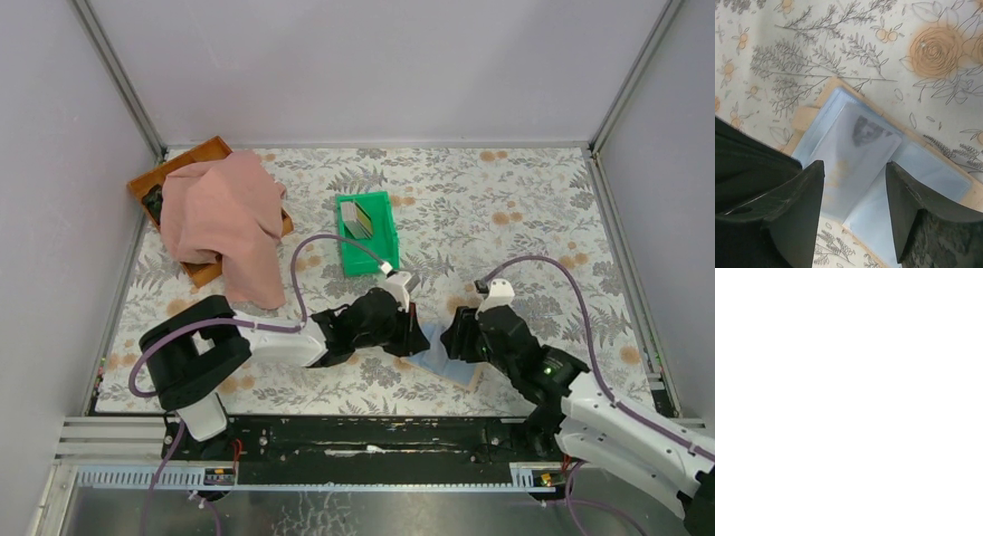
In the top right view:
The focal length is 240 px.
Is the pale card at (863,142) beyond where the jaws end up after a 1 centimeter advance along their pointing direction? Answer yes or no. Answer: yes
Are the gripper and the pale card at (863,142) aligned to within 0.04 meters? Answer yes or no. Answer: yes
